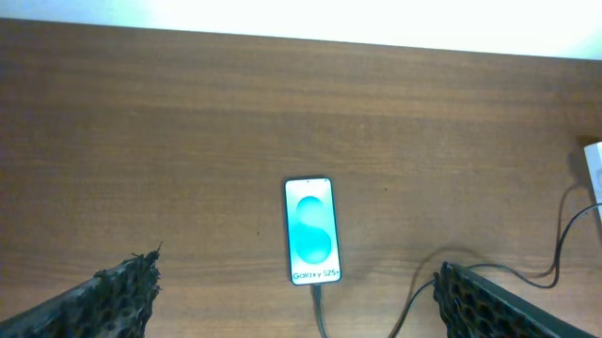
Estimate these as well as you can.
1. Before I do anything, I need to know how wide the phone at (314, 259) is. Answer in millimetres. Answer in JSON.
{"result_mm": 77}
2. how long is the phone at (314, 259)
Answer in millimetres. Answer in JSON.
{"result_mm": 160}
